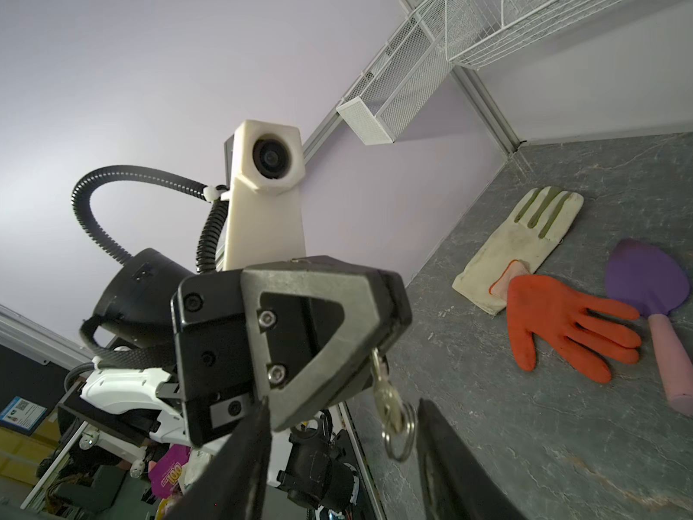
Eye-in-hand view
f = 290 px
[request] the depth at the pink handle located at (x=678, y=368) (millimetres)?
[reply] 285 millimetres
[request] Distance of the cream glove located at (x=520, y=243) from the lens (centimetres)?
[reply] 53.6 centimetres
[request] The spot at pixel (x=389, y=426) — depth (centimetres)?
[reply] 8.6 centimetres
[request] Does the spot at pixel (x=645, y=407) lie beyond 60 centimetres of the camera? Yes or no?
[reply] No
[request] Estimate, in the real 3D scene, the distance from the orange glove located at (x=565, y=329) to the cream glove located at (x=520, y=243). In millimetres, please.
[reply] 188 millimetres
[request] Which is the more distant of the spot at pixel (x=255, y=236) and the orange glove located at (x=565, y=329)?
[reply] The orange glove located at (x=565, y=329)
